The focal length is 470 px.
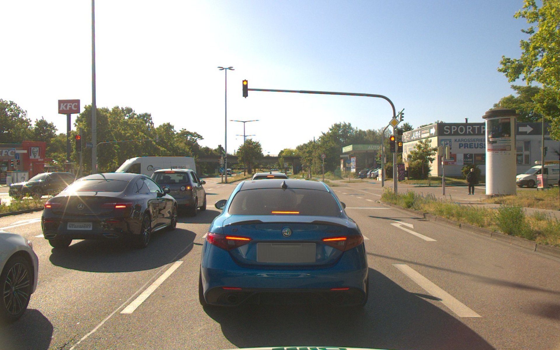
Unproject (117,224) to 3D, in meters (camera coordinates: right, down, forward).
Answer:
(-3.03, 0.91, 8.55)

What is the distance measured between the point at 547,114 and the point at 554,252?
33.8 ft

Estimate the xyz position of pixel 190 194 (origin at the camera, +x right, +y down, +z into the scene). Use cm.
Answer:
(-314, 73, 1575)

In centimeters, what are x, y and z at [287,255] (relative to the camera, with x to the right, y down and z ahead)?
(3, 78, 462)

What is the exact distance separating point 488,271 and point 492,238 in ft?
14.3

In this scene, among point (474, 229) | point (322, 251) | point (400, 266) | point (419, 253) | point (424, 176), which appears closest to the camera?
point (322, 251)

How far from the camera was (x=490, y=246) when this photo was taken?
404 inches

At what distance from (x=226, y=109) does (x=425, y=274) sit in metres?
55.6

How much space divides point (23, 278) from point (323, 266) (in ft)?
10.2

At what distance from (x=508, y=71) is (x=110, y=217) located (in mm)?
23801

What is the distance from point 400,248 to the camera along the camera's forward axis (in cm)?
984

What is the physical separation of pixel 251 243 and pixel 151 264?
3867 mm

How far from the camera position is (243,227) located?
4.61 m

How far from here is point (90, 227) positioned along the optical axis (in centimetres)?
844

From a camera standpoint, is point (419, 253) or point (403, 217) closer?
point (419, 253)

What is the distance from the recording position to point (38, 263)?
5.10 m

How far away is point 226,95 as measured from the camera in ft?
201

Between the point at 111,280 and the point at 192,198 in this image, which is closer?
the point at 111,280

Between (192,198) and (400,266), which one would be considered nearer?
(400,266)

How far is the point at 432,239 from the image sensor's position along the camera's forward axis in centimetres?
1130

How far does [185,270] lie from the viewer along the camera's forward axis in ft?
23.7

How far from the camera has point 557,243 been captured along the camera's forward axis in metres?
9.58

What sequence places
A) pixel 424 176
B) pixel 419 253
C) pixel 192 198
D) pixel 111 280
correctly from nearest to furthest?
pixel 111 280
pixel 419 253
pixel 192 198
pixel 424 176
